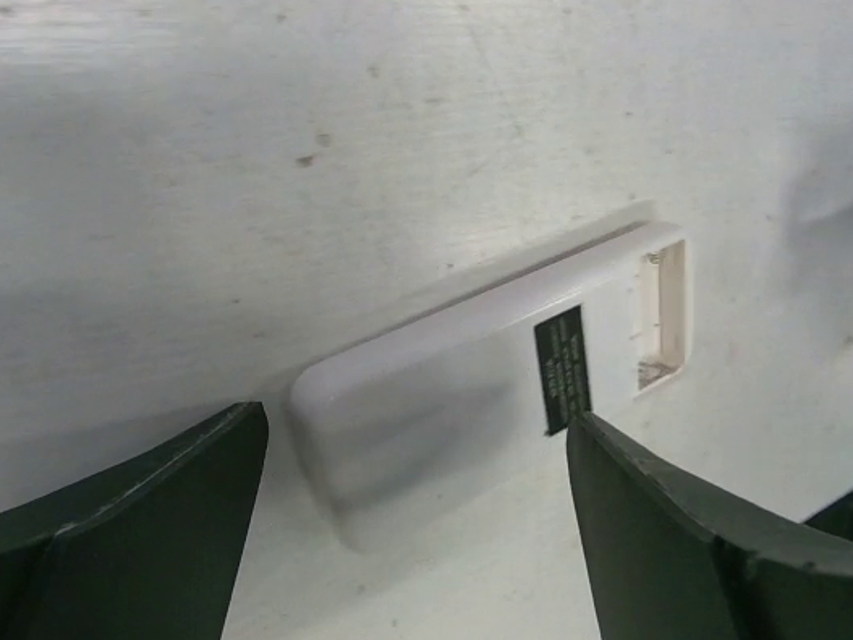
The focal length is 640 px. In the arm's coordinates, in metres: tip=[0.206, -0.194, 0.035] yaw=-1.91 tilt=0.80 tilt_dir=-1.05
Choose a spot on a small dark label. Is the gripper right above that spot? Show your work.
Small dark label: pixel (564, 371)
Where the gripper would land: (395, 409)
Offset right in the picture ≈ 0.053 m
Offset up in the picture ≈ 0.001 m
Picture right, in the arm's axes = (cos(yaw), sin(yaw)) = (cos(-1.91), sin(-1.91)) = (-0.333, -0.943)
Picture up, in the arm's axes = (-sin(yaw), cos(yaw)) = (0.943, -0.333)
Move = offset right × picture right + offset up × picture up = 0.053 × (-0.333, -0.943) + 0.001 × (0.943, -0.333) = (-0.017, -0.050) m
Target = tip + move = (0.206, -0.194) + (-0.017, -0.050) = (0.189, -0.244) m
Distance to move = √((-0.017)² + (-0.050)²) = 0.053 m
Lined up (within 0.02 m)? 0.053 ≥ 0.02, so no
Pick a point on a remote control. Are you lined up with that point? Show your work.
Remote control: pixel (455, 392)
Where the gripper would land: (395, 409)
Offset right in the picture ≈ 0.016 m
Offset up in the picture ≈ 0.002 m
Picture right, in the arm's axes = (cos(yaw), sin(yaw)) = (cos(-1.91), sin(-1.91)) = (-0.333, -0.943)
Picture up, in the arm's axes = (-sin(yaw), cos(yaw)) = (0.943, -0.333)
Move = offset right × picture right + offset up × picture up = 0.016 × (-0.333, -0.943) + 0.002 × (0.943, -0.333) = (-0.003, -0.016) m
Target = tip + move = (0.206, -0.194) + (-0.003, -0.016) = (0.203, -0.210) m
Distance to move = √((-0.003)² + (-0.016)²) = 0.016 m
Lined up (within 0.02 m)? 0.016 < 0.02, so yes
